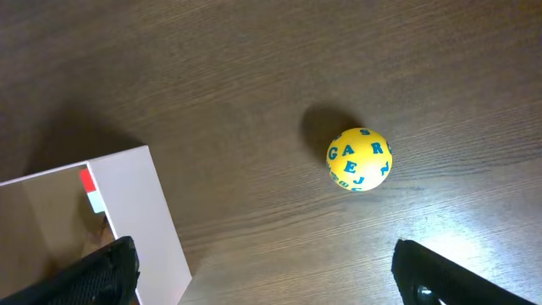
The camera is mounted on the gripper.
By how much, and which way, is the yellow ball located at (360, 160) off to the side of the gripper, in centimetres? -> right: 8.6
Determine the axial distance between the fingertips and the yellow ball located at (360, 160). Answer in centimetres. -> 16.3
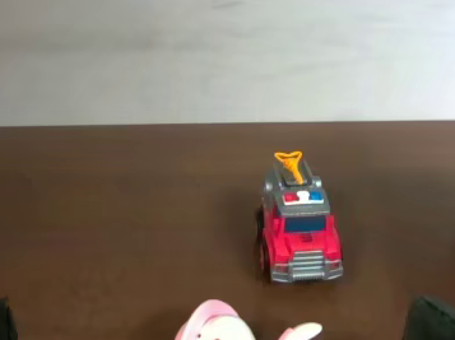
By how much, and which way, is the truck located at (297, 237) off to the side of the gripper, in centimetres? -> right: 6.7
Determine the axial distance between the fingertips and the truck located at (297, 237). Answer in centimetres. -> 20.0
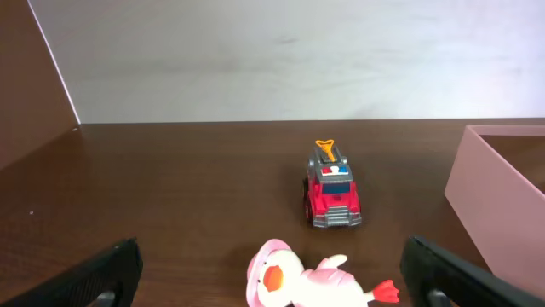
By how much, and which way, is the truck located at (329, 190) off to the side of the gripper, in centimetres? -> right: 6.7
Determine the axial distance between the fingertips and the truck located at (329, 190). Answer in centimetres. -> 20.5
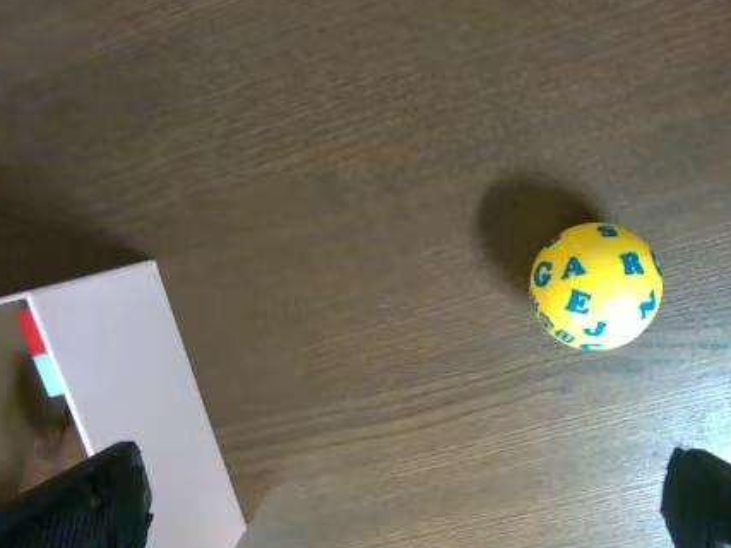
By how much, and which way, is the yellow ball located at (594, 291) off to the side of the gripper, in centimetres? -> right: 8.5
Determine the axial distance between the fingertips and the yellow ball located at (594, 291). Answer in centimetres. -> 16.3
